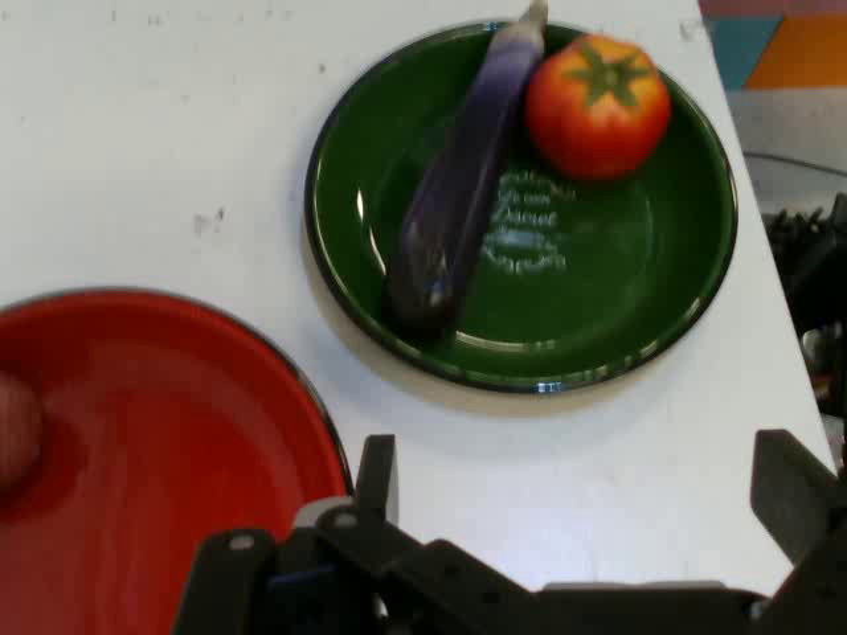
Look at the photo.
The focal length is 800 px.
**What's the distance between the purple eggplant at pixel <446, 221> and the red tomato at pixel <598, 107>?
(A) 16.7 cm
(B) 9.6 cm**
B

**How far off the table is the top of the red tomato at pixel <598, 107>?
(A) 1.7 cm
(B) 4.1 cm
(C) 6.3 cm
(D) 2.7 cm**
C

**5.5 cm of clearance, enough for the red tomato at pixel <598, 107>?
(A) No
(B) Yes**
A

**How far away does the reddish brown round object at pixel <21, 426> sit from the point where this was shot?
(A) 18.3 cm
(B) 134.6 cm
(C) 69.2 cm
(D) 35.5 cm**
D

